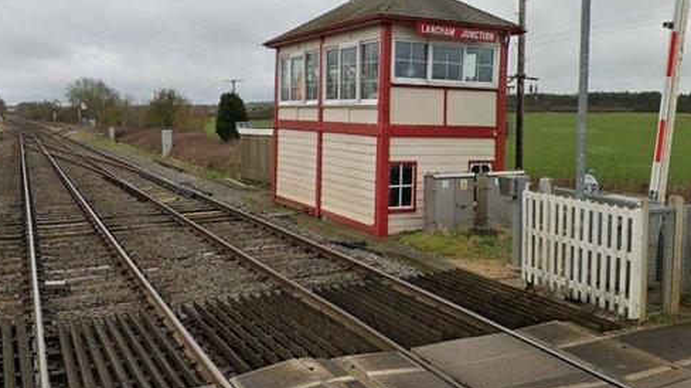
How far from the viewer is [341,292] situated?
8.88 meters

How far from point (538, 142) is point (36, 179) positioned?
93.3 feet

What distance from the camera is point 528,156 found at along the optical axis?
109 ft

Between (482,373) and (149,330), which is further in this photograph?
(149,330)

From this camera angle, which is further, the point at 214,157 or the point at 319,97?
the point at 214,157

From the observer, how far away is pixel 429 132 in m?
13.9

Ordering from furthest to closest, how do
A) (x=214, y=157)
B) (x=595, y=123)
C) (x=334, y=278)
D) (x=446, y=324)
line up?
1. (x=595, y=123)
2. (x=214, y=157)
3. (x=334, y=278)
4. (x=446, y=324)

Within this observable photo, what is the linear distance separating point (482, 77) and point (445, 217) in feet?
11.1

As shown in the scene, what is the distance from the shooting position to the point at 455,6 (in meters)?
15.0

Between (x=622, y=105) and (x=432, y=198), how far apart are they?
66.7 metres

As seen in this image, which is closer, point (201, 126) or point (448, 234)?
point (448, 234)

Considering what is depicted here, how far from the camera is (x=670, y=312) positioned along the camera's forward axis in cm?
721

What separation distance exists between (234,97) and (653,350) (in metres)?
47.1

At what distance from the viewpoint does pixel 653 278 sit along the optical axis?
7686mm

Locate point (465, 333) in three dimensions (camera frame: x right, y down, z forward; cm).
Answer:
(129, 147, 704)

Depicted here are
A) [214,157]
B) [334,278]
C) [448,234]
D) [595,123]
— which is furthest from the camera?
[595,123]

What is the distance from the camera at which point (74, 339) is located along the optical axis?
727 centimetres

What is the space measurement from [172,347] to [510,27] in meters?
10.3

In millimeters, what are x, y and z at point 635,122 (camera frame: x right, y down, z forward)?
(26405, -6468, 57269)

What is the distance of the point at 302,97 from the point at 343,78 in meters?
2.65

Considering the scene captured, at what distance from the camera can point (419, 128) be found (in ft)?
45.1

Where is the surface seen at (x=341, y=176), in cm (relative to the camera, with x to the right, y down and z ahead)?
(-2, -42, 1534)

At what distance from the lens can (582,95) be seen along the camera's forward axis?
829 centimetres
